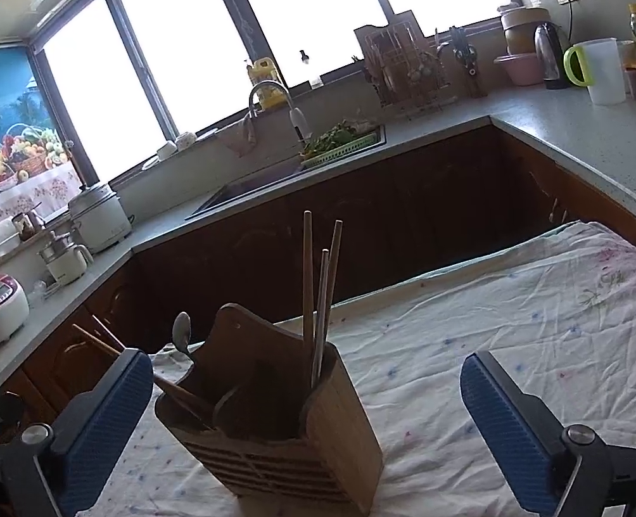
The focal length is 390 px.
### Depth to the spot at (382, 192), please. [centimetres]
The spot at (382, 192) sits about 124.1 cm away.

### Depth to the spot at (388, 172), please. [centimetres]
The spot at (388, 172) sits about 120.8 cm away.

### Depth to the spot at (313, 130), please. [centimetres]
The spot at (313, 130) sits about 168.6 cm away.

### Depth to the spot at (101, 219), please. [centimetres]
The spot at (101, 219) sits about 169.4 cm away.

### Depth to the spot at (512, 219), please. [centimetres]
The spot at (512, 219) sits about 119.4 cm away.

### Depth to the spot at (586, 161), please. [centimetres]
The spot at (586, 161) sits about 52.7 cm away.

